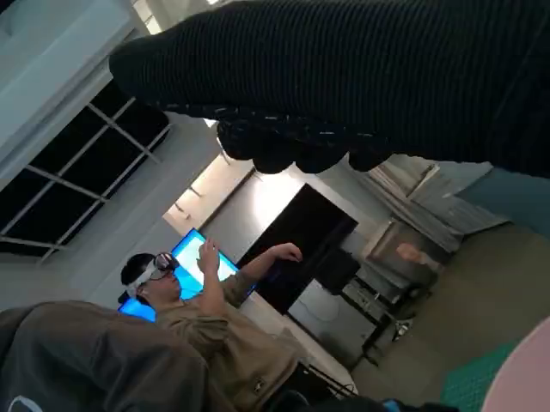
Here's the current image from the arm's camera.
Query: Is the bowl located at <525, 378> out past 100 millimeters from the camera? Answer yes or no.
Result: yes
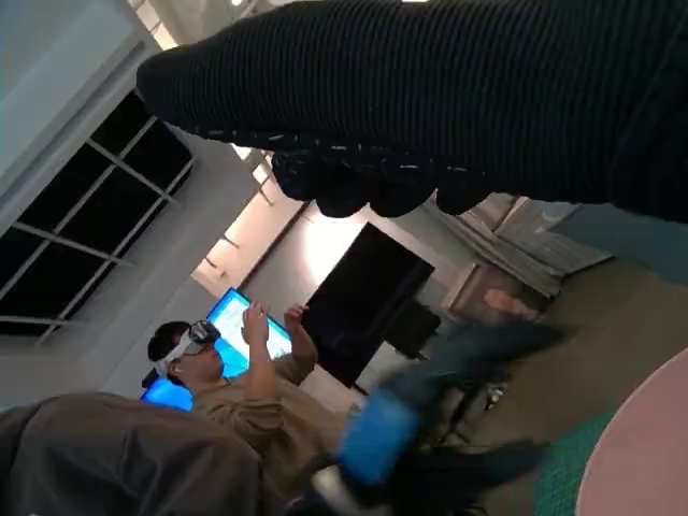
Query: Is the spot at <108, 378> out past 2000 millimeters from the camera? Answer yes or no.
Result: yes
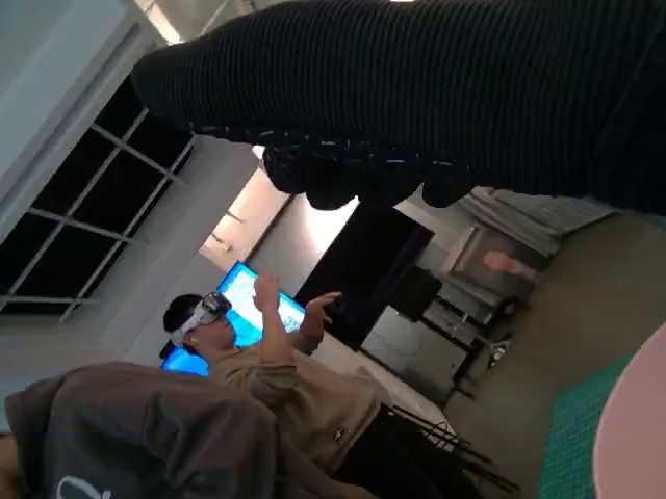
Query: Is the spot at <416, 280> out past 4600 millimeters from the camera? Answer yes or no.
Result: no
